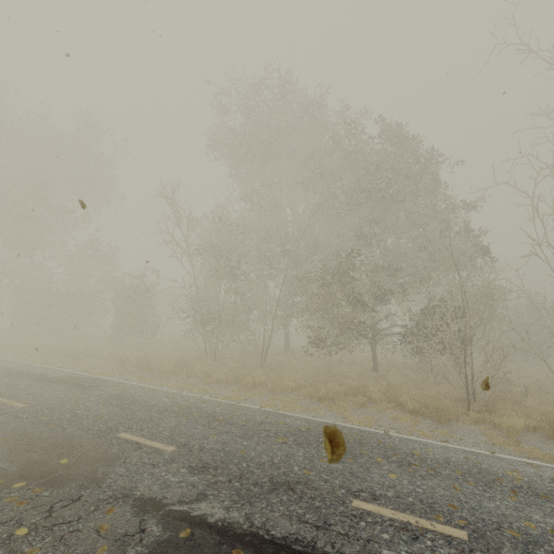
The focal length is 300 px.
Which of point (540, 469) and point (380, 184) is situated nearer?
point (540, 469)

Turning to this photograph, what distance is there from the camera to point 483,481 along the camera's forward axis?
532 centimetres

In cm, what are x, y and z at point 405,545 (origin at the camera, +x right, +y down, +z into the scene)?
(161, 335, 370)

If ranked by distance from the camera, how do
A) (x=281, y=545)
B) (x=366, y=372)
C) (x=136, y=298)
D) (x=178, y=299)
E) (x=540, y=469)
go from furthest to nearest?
(x=178, y=299), (x=136, y=298), (x=366, y=372), (x=540, y=469), (x=281, y=545)

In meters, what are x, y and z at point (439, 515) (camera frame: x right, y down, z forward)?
(2.35, 3.42, 4.24)

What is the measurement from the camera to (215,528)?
153 inches

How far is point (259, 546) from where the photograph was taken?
3.62m

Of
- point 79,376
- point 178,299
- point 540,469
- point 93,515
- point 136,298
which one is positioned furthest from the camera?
point 178,299

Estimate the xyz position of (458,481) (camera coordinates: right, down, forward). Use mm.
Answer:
(3265, 3657, 5273)

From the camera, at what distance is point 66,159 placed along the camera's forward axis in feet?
80.1

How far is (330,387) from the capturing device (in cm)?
1081

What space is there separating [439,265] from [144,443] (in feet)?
44.5

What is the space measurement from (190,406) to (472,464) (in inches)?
280

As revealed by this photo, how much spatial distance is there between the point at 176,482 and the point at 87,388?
700cm

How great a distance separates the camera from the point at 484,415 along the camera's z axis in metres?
9.41

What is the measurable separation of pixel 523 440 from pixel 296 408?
6.30m

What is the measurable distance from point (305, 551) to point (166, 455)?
323 cm

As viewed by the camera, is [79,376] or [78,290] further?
[78,290]

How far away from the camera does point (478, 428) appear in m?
8.73

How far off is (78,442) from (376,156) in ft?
48.4

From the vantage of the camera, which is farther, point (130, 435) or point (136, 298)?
point (136, 298)

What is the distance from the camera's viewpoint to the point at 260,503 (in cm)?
440
